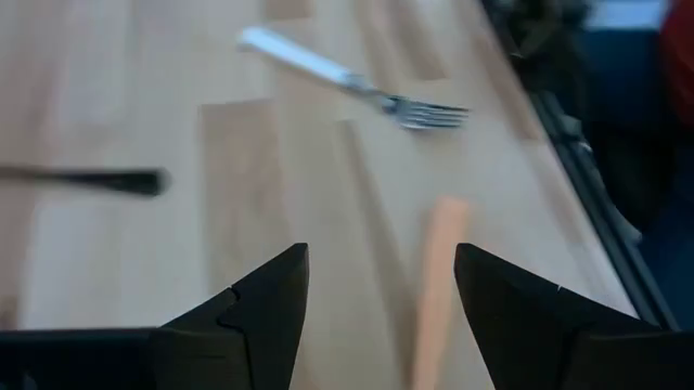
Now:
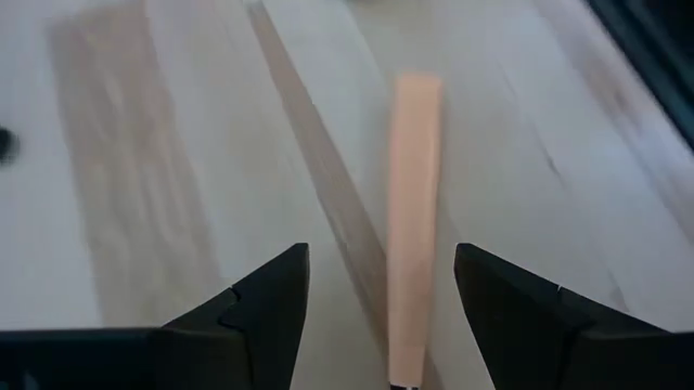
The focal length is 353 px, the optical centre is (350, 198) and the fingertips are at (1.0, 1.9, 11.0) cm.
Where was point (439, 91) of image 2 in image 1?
[465, 212]
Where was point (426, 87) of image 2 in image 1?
[458, 209]
